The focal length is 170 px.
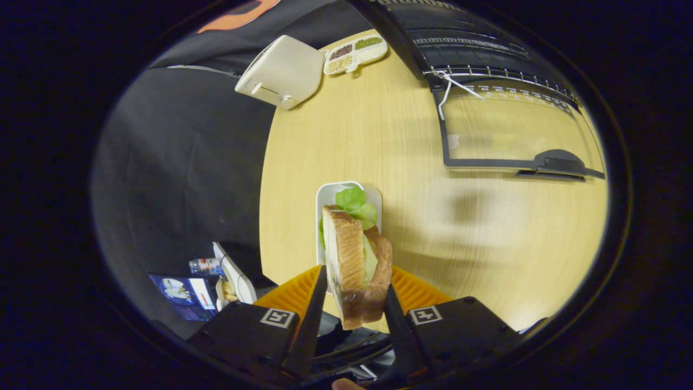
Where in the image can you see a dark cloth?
(178, 162)

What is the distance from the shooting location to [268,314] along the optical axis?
0.195 feet

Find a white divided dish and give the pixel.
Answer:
[355,52]

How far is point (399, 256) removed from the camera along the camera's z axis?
221mm

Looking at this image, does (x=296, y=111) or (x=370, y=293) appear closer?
(x=370, y=293)

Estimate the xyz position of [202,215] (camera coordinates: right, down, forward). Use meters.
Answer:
(-0.730, 0.101, 0.613)

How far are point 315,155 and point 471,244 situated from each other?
30.1 cm

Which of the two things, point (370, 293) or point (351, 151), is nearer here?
point (370, 293)

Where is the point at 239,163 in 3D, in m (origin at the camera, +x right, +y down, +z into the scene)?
(-0.539, -0.185, 0.696)

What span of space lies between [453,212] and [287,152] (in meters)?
0.35

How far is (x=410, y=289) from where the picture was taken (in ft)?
0.32

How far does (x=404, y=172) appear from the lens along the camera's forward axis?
22.1 centimetres

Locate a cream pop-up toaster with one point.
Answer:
(281, 71)

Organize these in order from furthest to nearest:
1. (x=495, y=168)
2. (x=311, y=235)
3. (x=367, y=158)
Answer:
(x=311, y=235), (x=367, y=158), (x=495, y=168)

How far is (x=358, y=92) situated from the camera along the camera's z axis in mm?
262

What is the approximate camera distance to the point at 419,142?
0.21m

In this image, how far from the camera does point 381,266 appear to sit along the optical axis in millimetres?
109

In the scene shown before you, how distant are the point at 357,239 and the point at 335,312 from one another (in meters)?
0.30

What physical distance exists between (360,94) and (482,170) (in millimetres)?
242

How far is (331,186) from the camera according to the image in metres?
0.23
